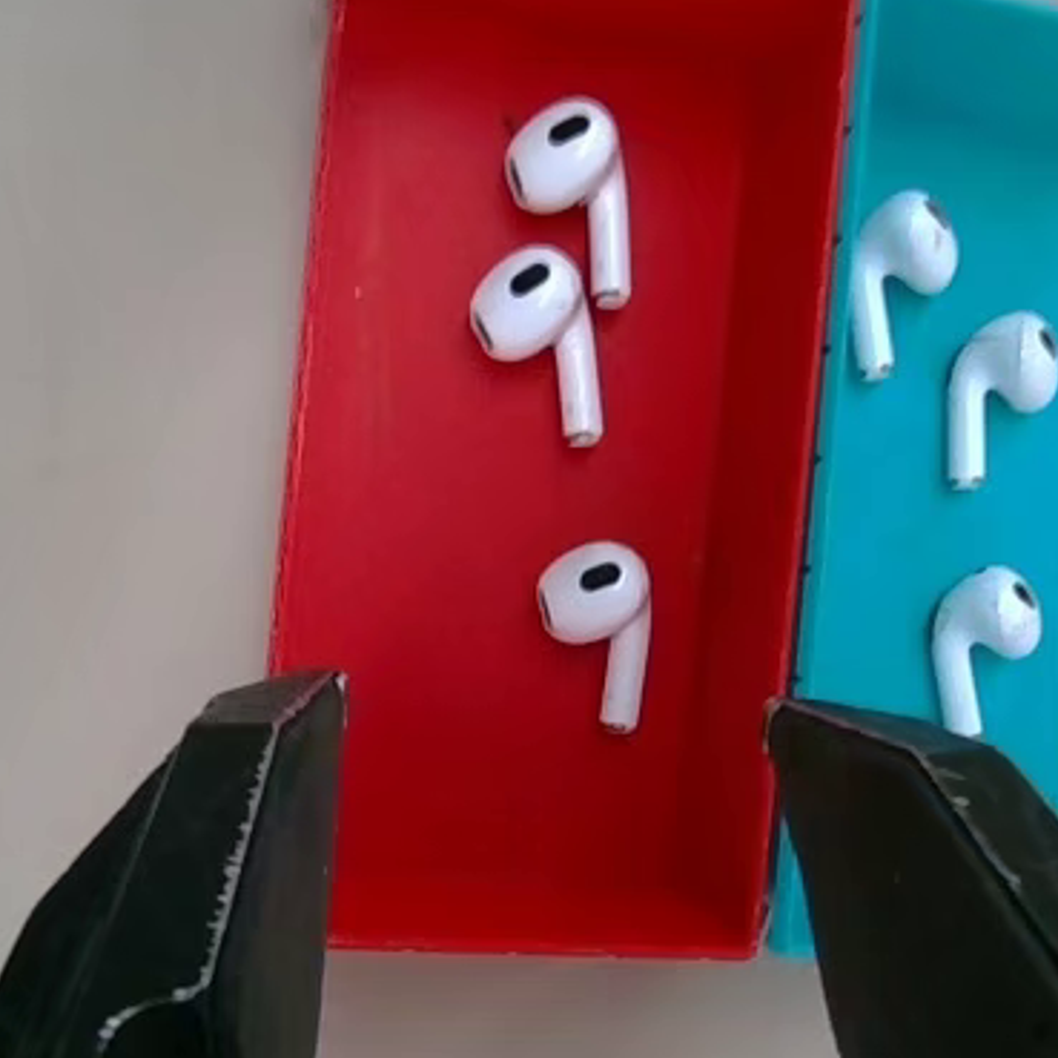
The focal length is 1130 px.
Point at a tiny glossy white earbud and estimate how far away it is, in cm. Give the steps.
Location: (987, 612)
Edges: (939, 698), (1020, 576)
Apparent size = √((1020 − 939)² + (698 − 576)²) = 146 px
Actual size ≈ 2.6 cm
Depth = focal length × actual size ÷ apparent size = 1130 × 2.6 ÷ 146 = 20.1 cm
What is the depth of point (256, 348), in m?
0.181
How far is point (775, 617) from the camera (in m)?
0.172
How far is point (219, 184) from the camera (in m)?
0.179
